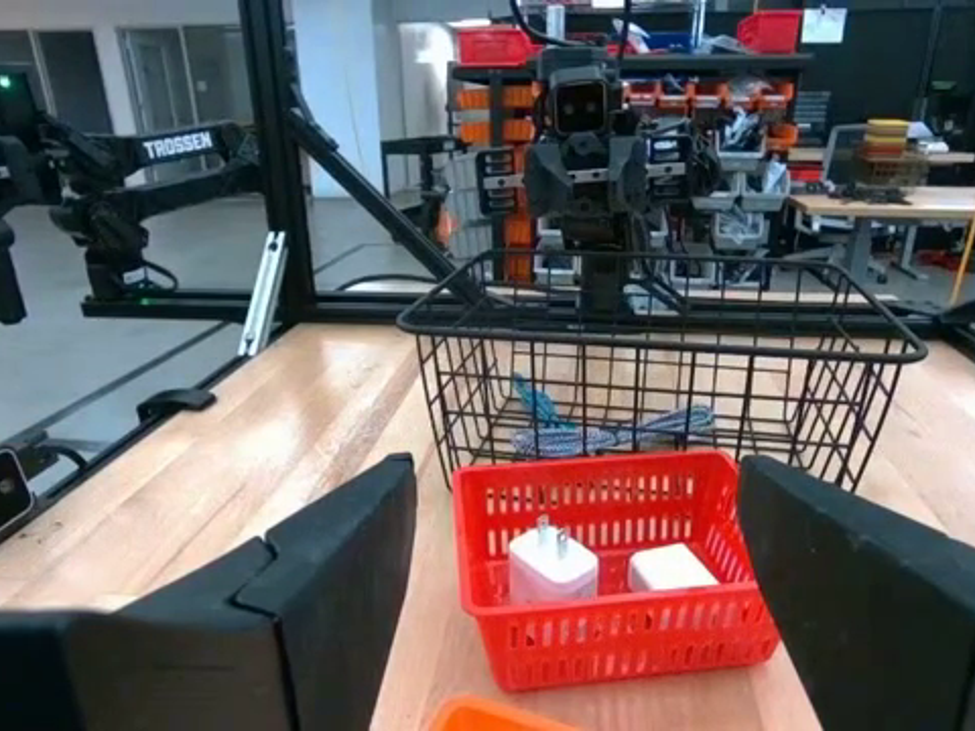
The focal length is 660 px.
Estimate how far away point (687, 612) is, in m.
0.27
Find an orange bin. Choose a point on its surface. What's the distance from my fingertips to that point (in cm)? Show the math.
Where the fingertips would meet: pixel (572, 480), depth ≈ 10.9 cm
Orange bin: pixel (634, 504), depth ≈ 36.4 cm
Forward = object depth − fingertip depth = 36.4 − 10.9 = 25.5 cm
Right of the fingertips ≈ 5.9 cm
Down from the fingertips ≈ 5.7 cm
Straight-line distance = √(forward² + right² + down²) = √(25.5² + 5.9² + 5.7²) = 26.8 cm
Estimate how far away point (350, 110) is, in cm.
451.0
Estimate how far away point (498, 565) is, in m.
0.34
